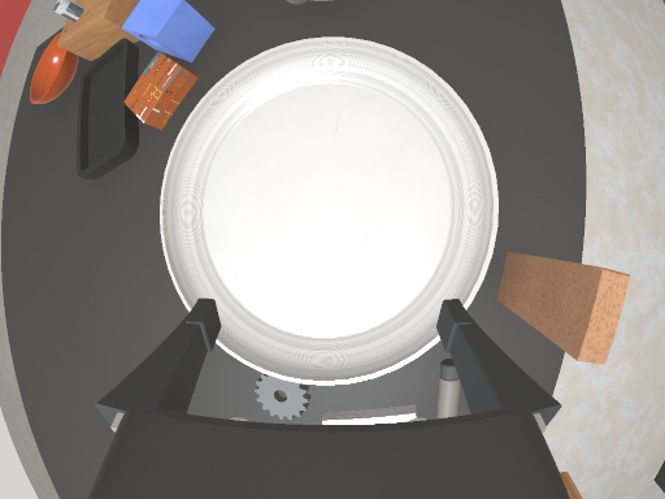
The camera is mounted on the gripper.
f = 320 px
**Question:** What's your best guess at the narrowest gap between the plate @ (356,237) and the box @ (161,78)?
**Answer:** 5.3 cm

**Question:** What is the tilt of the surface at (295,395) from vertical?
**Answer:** 89 deg

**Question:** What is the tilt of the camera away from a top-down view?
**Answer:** 13 deg

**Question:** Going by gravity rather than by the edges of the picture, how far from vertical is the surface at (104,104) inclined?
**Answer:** 90 deg

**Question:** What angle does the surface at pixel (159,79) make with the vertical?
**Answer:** 90 deg

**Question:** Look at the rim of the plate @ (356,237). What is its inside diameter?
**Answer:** 25.5 cm

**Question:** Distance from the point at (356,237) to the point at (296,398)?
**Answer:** 14.3 cm

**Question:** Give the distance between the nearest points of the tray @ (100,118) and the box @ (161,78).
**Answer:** 0.6 cm

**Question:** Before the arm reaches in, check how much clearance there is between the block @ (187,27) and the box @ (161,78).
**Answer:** 0.5 cm

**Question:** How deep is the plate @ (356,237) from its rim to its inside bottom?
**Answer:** 2.7 cm

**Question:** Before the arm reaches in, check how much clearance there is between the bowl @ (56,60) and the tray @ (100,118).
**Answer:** 4.5 cm

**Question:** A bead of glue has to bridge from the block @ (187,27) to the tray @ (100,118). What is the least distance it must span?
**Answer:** 2.9 cm

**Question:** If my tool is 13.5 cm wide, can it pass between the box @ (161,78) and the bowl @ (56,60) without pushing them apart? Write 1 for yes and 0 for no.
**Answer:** 1

